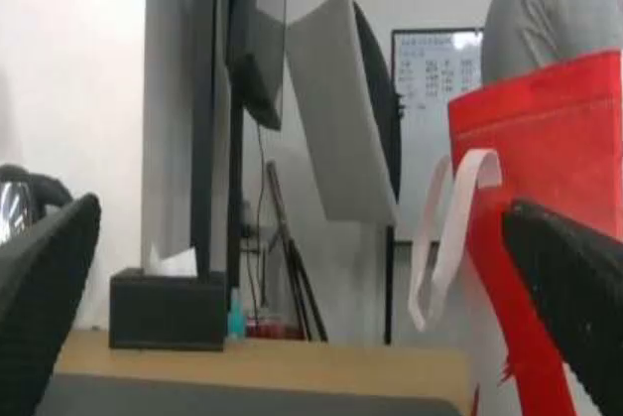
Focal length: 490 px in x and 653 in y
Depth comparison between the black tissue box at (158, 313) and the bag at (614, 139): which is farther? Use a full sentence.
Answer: Comparing how far the black tissue box at (158, 313) and the bag at (614, 139) are from the camera, the farther is the black tissue box.
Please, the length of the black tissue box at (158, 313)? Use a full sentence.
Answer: In the real world, the longest dimension of the black tissue box at (158, 313) is about 20.0 centimetres.
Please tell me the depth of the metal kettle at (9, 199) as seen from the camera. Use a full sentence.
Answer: Along the camera's viewing axis, the metal kettle at (9, 199) is 85.6 centimetres out.
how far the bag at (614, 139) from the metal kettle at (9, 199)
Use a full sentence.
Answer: The actual distance between the bag at (614, 139) and the metal kettle at (9, 199) is close to 86.6 centimetres.
